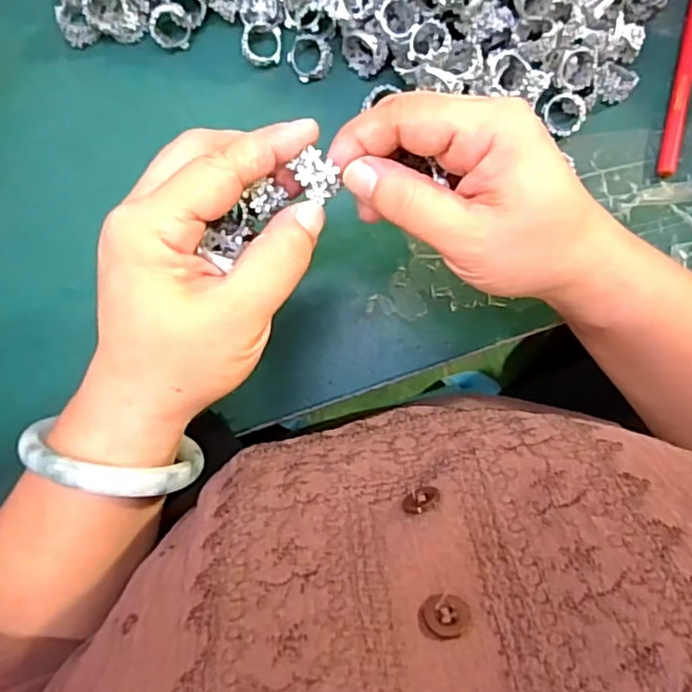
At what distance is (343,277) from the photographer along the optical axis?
33.9cm

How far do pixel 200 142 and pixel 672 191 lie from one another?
257mm

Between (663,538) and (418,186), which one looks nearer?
(663,538)

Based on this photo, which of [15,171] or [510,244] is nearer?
[510,244]

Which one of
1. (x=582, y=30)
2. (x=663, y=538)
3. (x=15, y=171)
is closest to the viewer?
(x=663, y=538)

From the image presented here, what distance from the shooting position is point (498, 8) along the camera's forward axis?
0.31 meters

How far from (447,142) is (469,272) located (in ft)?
0.16

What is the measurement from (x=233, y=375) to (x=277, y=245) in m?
0.05

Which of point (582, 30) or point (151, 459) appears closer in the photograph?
point (151, 459)

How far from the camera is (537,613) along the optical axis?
0.570 feet

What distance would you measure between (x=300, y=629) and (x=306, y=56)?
291 millimetres

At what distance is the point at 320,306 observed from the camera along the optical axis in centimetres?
34.0

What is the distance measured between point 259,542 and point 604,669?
105mm

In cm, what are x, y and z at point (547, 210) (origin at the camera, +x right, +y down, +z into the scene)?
(7.2, -4.8, 21.5)

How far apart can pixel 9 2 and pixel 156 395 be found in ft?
0.91

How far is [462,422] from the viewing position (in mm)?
249

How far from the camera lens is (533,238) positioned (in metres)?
0.22

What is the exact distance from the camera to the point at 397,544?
194 mm

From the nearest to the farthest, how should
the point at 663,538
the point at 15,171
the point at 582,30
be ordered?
the point at 663,538
the point at 582,30
the point at 15,171

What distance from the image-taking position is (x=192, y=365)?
0.727ft

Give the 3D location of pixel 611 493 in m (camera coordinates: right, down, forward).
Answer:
(0.083, 0.046, 0.193)

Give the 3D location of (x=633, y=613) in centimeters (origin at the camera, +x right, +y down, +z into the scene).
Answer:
(7.5, 6.9, 16.2)

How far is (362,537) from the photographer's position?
7.92 inches
